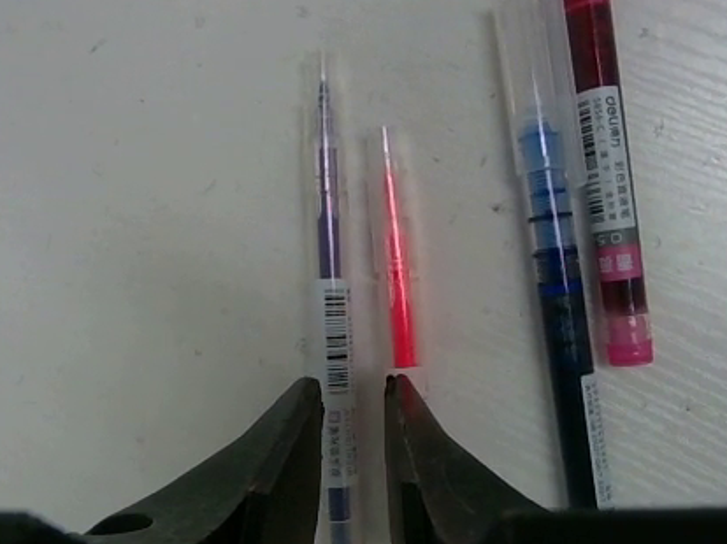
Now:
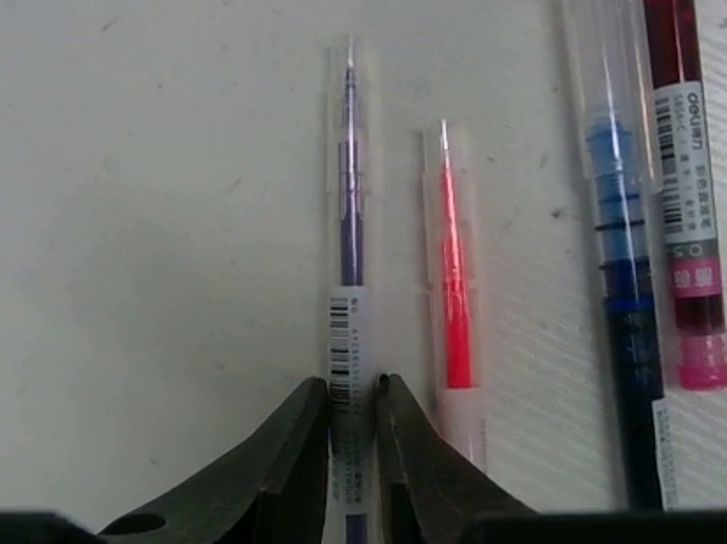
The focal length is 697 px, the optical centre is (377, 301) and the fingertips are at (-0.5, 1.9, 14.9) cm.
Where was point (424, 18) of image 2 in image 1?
[376, 34]
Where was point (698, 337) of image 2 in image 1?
[622, 318]
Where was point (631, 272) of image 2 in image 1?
[560, 259]
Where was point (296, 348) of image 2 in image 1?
[273, 336]
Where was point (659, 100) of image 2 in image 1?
[581, 103]
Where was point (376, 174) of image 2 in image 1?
[348, 177]
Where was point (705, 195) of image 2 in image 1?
[623, 188]
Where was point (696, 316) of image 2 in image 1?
[621, 299]
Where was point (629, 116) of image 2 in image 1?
[555, 118]
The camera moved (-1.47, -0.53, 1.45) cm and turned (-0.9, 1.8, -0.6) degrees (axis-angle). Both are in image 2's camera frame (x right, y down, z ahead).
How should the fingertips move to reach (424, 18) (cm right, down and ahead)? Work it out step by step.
In image 1: (376, 34)
Lens distortion: small
Without the rotation = (376, 34) rotated by (0.9, -1.8, 0.6) degrees = (357, 21)
Shift in x = 357 − 424 = -67 px
Pixels from centre = 357 − 377 = -20 px
Depth = (focal length × move right − pixels from centre × move ahead) ÷ shift = (697 × (-1.47) − (-20) × 1.45) ÷ (-67) = (-1024.59 − (-29)) ÷ (-67) = -995.59 ÷ (-67) = 14.9 cm
Right of the camera = (x − centre x) × depth ÷ focal length = (424 − 377) × 14.9 ÷ 697 = 1.0 cm
Down from the camera = (y − centre y) × depth ÷ focal length = (18 − 301) × 14.9 ÷ 697 = -6.0 cm
Offset = (right, down, depth) − fingertips = (1.0, -6.0, 14.9) − (-0.5, 1.9, 14.9) = (1.5, -7.9, 0.0) cm
Between the fingers? no
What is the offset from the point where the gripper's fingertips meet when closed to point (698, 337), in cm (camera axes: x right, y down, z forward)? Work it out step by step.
In image 1: (622, 318)
Lens distortion: small
Without the rotation = (622, 318) rotated by (0.9, -1.8, 0.6) degrees = (597, 309)
Shift in x = 597 − 698 = -101 px
Pixels from centre = 597 − 377 = 220 px
Depth = (focal length × move right − pixels from centre × move ahead) ÷ shift = (697 × (-1.47) − 220 × 1.45) ÷ (-101) = (-1024.59 − 319) ÷ (-101) = -1343.59 ÷ (-101) = 13.3 cm
Right of the camera = (x − centre x) × depth ÷ focal length = (698 − 377) × 13.3 ÷ 697 = 6.1 cm
Down from the camera = (y − centre y) × depth ÷ focal length = (337 − 301) × 13.3 ÷ 697 = 0.7 cm
Offset = (right, down, depth) − fingertips = (6.1, 0.7, 13.3) − (-0.5, 1.9, 14.9) = (6.6, -1.2, -1.6) cm
Between the fingers? no
